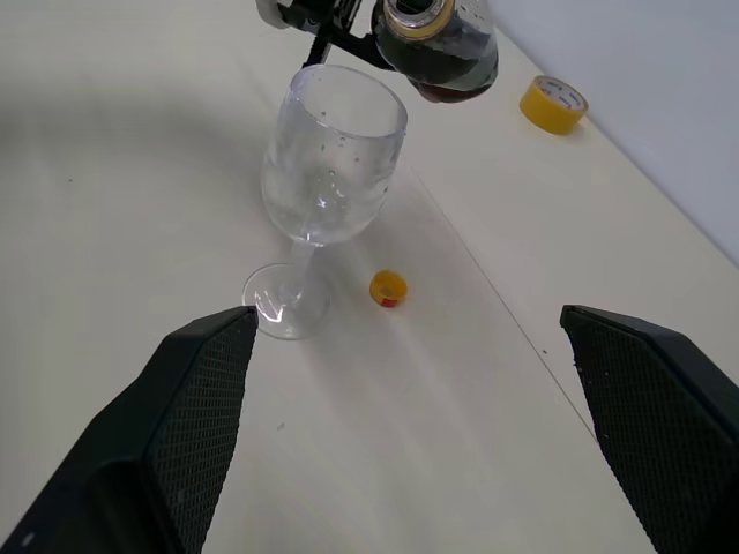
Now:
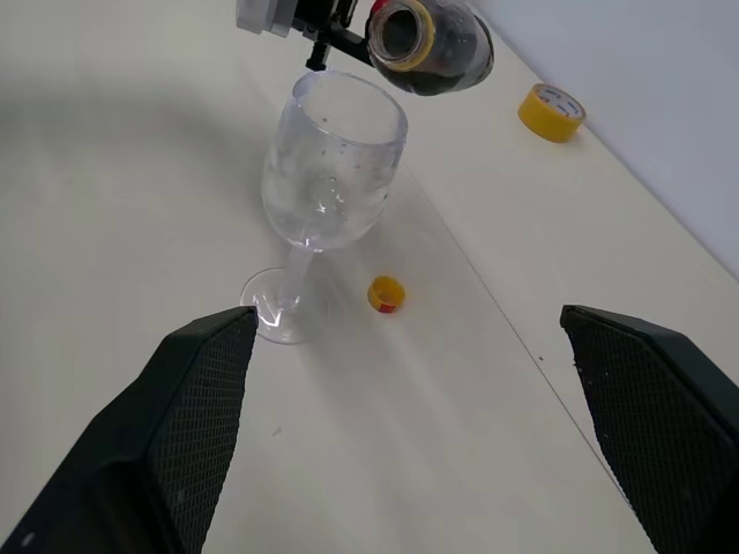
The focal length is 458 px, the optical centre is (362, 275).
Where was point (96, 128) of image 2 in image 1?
[95, 126]
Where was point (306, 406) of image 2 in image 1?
[309, 402]
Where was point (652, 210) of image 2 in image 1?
[656, 202]
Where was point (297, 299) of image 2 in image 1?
[299, 294]
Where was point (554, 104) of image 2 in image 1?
[556, 96]
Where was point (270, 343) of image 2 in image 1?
[272, 339]
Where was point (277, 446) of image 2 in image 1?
[280, 442]
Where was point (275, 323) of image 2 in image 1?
[277, 319]
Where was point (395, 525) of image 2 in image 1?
[399, 520]
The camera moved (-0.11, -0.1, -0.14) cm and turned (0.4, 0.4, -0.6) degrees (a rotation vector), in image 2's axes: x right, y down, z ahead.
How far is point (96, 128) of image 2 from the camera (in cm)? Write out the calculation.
Same point in image 1: (95, 126)
Lens distortion: small
Corrected for the turn = (95, 126) rotated by (-0.4, -0.4, 0.6) degrees = (93, 126)
Parallax in x = 93 - 96 = -3 px, too small to triangulate
Depth ~ 39.1 cm
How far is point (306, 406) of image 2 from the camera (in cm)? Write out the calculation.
Same point in image 1: (309, 402)
Lens distortion: small
Corrected for the turn = (309, 402) rotated by (-0.4, -0.4, 0.6) degrees = (304, 405)
Parallax in x = 304 - 306 = -2 px, too small to triangulate
Depth ~ 30.4 cm
